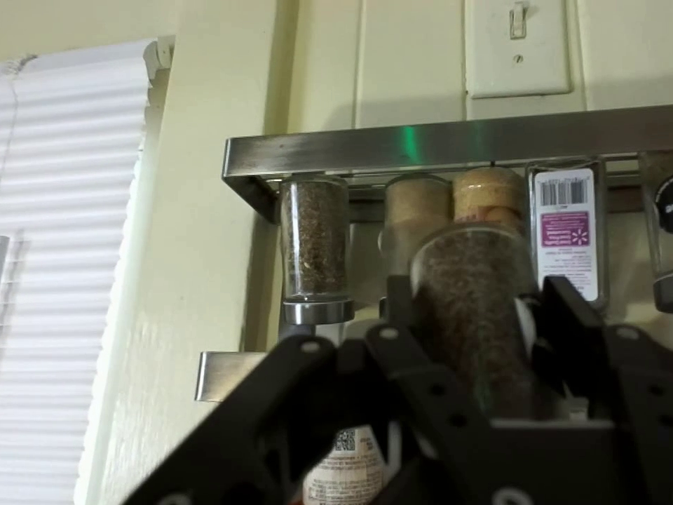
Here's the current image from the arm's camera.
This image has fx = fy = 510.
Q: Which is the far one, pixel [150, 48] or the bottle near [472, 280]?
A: Pixel [150, 48] is farther.
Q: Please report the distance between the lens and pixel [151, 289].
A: 37.0 cm.
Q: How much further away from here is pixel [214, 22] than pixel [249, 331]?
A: Approximately 8.6 cm.
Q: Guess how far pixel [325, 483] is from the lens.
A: I'd estimate 24.7 cm.
